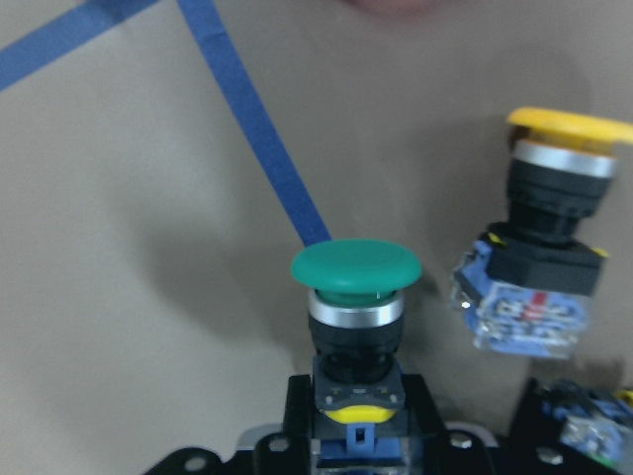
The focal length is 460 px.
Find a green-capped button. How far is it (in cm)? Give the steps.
Location: (352, 272)
Endpoints: (292, 272), (420, 272)
Size in pixels = 420 − 292 = 128 px
True size ≈ 4.0 cm
Depth = focal length × true size ÷ size in pixels = 460 × 4.0 ÷ 128 = 14.4 cm
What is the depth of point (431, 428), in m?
0.12
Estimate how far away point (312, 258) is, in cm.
14.7
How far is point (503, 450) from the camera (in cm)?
10.5
